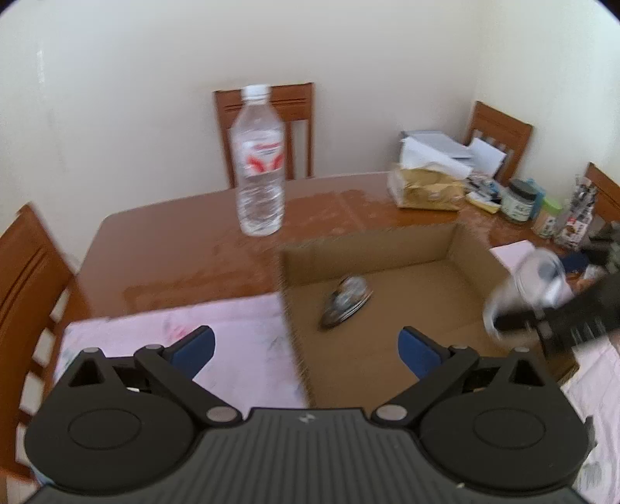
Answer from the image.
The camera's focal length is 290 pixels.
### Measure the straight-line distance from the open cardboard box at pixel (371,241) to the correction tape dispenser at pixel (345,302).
78mm

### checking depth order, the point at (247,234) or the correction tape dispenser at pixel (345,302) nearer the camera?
the correction tape dispenser at pixel (345,302)

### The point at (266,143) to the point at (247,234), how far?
149mm

